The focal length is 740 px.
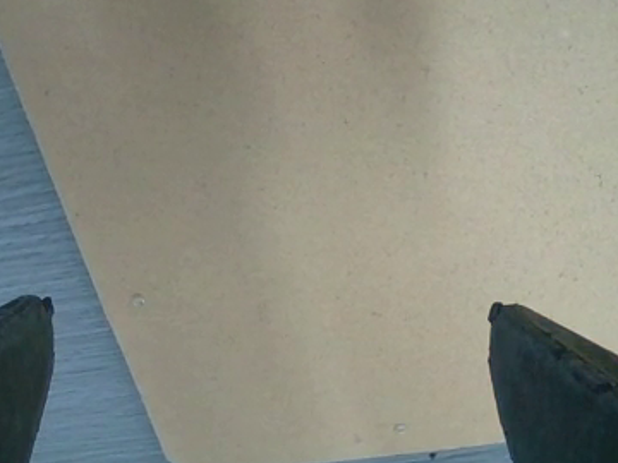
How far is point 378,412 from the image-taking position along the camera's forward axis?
11.34 inches

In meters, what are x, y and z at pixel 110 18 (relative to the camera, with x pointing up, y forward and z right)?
(0.063, 0.215, -0.058)

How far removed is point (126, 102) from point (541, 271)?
14.7cm

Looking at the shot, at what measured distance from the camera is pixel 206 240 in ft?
0.825

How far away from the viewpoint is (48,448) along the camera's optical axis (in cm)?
30.7

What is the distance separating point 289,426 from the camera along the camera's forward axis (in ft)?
0.963

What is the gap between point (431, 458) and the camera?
11.88 inches

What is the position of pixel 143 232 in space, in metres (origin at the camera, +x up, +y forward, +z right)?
(0.000, 0.251, -0.057)

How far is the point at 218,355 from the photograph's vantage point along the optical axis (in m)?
0.276

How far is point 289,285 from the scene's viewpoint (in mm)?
260

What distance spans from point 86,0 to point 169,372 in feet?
0.459

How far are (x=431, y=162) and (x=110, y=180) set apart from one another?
10.4 cm

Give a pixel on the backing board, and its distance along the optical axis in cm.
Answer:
[517, 100], 22.4 cm

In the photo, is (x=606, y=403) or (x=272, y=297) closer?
(x=606, y=403)

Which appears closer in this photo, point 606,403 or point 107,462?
point 606,403

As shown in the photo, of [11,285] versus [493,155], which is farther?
[11,285]

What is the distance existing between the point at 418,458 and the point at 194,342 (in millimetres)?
104

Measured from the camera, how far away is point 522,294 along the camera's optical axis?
0.258 m
